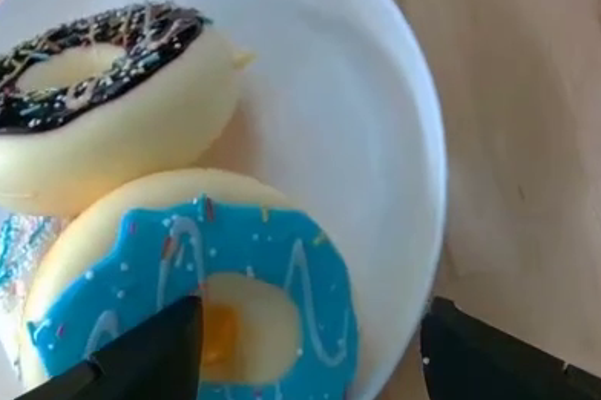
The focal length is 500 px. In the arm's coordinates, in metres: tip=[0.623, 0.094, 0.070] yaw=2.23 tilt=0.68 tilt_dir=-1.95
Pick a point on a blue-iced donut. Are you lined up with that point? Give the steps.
Blue-iced donut: at (272, 265)
Spot straight below the gripper: (330, 327)
Gap right in the picture: about -0.009 m
Gap up in the picture: about 0.013 m
Picture right, in the arm's axes = (cos(yaw), sin(yaw)) = (cos(2.23), sin(2.23)) = (-0.612, 0.790)
Picture up, in the arm's axes = (-sin(yaw), cos(yaw)) = (-0.790, -0.612)
Move = gap right * picture right + gap up * picture up = -0.009 * (-0.612, 0.790) + 0.013 * (-0.790, -0.612) = (-0.005, -0.015) m
Target = tip + move = (0.623, 0.094) + (-0.005, -0.015) = (0.618, 0.079) m
Distance to move = sqrt((-0.005)^2 + (-0.015)^2) = 0.016 m
Lined up (within 0.02 m)? 0.016 < 0.02, so yes
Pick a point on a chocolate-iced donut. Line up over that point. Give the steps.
Chocolate-iced donut: at (88, 97)
Spot straight below the gripper: (330, 327)
Gap right in the picture: about -0.047 m
Gap up in the picture: about 0.053 m
Picture right, in the arm's axes = (cos(yaw), sin(yaw)) = (cos(2.23), sin(2.23)) = (-0.612, 0.790)
Picture up, in the arm's axes = (-sin(yaw), cos(yaw)) = (-0.790, -0.612)
Move = gap right * picture right + gap up * picture up = -0.047 * (-0.612, 0.790) + 0.053 * (-0.790, -0.612) = (-0.013, -0.070) m
Target = tip + move = (0.623, 0.094) + (-0.013, -0.070) = (0.610, 0.024) m
Distance to move = sqrt((-0.013)^2 + (-0.070)^2) = 0.071 m
Lined up before the move (within 0.02 m)? 0.071 >= 0.02, so no
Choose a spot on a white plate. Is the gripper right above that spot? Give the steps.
White plate: at (396, 127)
Spot straight below the gripper: (330, 327)
Gap right in the picture: about 0.015 m
Gap up in the picture: about 0.057 m
Picture right, in the arm's axes = (cos(yaw), sin(yaw)) = (cos(2.23), sin(2.23)) = (-0.612, 0.790)
Picture up, in the arm's axes = (-sin(yaw), cos(yaw)) = (-0.790, -0.612)
Move = gap right * picture right + gap up * picture up = 0.015 * (-0.612, 0.790) + 0.057 * (-0.790, -0.612) = (-0.054, -0.023) m
Target = tip + move = (0.623, 0.094) + (-0.054, -0.023) = (0.569, 0.071) m
Distance to move = sqrt((-0.054)^2 + (-0.023)^2) = 0.059 m
Lined up (within 0.02 m)? 0.059 >= 0.02, so no
